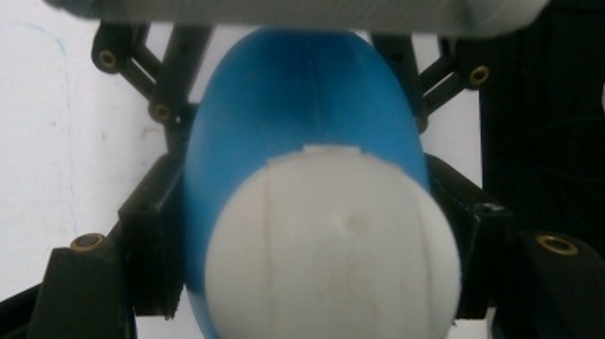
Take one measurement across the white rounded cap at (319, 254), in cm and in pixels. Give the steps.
Physical size ~ 4.1 cm
Edges: (209, 254), (456, 254)
Apparent size = 456 - 209 = 247 px
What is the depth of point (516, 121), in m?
0.38
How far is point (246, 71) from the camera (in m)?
0.08
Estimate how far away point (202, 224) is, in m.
0.07
